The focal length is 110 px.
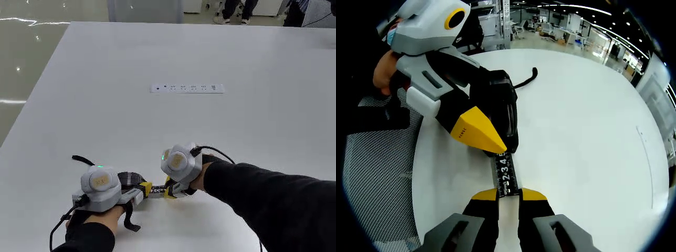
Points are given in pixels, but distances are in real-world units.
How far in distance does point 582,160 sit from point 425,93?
20.9 centimetres

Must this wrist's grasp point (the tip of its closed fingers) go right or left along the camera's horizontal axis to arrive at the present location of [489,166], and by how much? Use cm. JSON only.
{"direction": "left", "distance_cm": 3.1}

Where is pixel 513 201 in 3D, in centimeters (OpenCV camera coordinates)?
(0.5, 8.5, 12.0)

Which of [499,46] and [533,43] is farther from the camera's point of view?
[533,43]

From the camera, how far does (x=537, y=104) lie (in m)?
0.193

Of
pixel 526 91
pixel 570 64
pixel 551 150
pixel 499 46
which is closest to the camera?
pixel 551 150

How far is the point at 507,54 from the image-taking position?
1.066 ft

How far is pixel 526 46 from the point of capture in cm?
228.3

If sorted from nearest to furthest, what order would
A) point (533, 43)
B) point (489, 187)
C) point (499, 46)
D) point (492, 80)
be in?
point (492, 80) < point (489, 187) < point (499, 46) < point (533, 43)

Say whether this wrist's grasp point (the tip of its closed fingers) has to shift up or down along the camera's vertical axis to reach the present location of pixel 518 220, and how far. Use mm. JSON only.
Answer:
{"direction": "down", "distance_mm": 47}

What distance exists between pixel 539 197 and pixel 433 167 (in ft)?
0.522

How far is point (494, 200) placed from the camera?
0.080 m

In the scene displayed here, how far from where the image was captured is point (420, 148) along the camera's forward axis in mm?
158

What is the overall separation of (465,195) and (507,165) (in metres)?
0.075

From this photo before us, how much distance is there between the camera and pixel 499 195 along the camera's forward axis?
0.101 meters

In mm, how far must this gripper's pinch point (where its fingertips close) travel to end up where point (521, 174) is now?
18

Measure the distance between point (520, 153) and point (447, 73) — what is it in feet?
0.502

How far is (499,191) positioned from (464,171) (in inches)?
2.54

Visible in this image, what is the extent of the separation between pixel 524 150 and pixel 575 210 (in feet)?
0.385

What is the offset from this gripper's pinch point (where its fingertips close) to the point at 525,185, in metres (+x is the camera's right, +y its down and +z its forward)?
(0.016, 0.005, 0.004)

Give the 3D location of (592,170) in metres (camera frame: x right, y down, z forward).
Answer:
(0.129, 0.059, 0.130)

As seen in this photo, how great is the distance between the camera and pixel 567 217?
10.2 cm

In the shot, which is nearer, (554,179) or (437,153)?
(554,179)

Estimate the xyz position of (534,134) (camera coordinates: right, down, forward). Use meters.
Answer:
(0.039, 0.002, 0.164)

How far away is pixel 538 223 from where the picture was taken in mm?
47

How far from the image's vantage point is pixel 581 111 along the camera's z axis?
185mm
